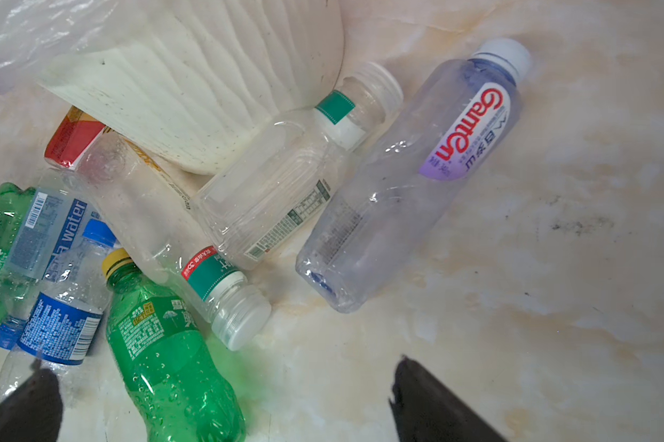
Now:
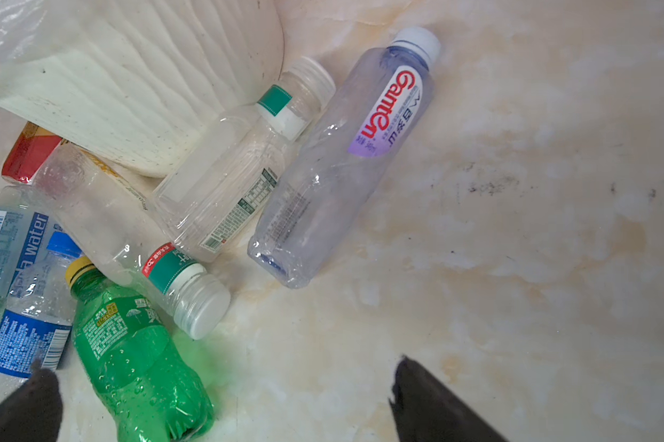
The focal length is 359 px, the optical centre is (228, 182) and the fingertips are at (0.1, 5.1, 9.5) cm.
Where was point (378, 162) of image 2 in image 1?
[450, 186]
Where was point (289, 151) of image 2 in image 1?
[345, 162]
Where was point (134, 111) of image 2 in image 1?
[188, 108]
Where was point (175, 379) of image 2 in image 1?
[206, 385]
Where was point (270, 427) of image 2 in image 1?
out of view
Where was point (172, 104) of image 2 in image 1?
[227, 104]
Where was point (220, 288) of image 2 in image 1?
[262, 300]
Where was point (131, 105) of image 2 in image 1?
[185, 102]
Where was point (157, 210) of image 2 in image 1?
[201, 211]
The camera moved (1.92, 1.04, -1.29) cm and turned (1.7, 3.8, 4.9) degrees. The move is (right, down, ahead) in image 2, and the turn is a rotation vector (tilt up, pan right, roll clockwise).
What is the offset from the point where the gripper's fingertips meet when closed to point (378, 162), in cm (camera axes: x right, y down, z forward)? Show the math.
In image 1: (450, 186)
Lens distortion: small
Corrected for the turn = (450, 186) rotated by (-1.7, -3.8, -4.9) degrees = (418, 179)
Parallax in x = 418 - 378 = 40 px
Pixels from centre = 418 - 228 = 190 px
Depth = (focal length × move right - pixels from centre × move ahead) / parallax = (359 × 1.92 - 190 × (-1.29)) / 40 = (689.28 - (-245.1)) / 40 = 934.38 / 40 = 23.4 cm
Right of the camera = (x - centre x) × depth / focal length = (378 - 228) × 23.4 / 359 = 9.8 cm
Down from the camera = (y - centre y) × depth / focal length = (162 - 182) × 23.4 / 359 = -1.3 cm
From the fingertips = (right, down, depth) - fingertips = (9.8, -1.3, 23.4) - (0.1, 5.1, 9.5) = (9.7, -6.4, 13.9) cm
Is that point where the fingertips would close? no
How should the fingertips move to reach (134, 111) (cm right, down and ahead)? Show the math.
In image 1: (188, 108)
Lens distortion: small
Corrected for the turn = (188, 108) rotated by (-1.7, -3.8, -4.9) degrees = (158, 123)
Parallax in x = 158 - 134 = 24 px
Pixels from centre = 158 - 228 = -70 px
Depth = (focal length × move right - pixels from centre × move ahead) / parallax = (359 × 1.92 - (-70) × (-1.29)) / 24 = (689.28 - 90.3) / 24 = 598.98 / 24 = 25.0 cm
Right of the camera ≈ -6.5 cm
Down from the camera ≈ -4.6 cm
From the fingertips = (right, down, depth) - fingertips = (-6.5, -4.6, 25.0) - (0.1, 5.1, 9.5) = (-6.6, -9.7, 15.5) cm
Is that point where the fingertips would close? no
